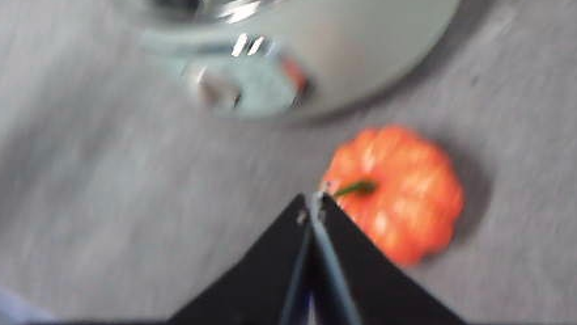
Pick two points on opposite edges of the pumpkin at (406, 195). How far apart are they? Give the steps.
Physical size ~ 8.0 cm
Edge pixels: (353, 139), (451, 241)
Apparent size = sqrt((451 - 353)**2 + (241 - 139)**2) = 141 px
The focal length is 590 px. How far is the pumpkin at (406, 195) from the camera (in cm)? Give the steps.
Distance from the camera = focal length * physical size / apparent size = 590 * 8.0 / 141 = 33.5 cm
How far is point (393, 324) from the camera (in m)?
0.079
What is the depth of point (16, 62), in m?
0.665
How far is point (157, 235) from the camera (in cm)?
44.5
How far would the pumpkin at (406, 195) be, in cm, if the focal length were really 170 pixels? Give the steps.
Distance from the camera = focal length * physical size / apparent size = 170 * 8.0 / 141 = 9.6 cm
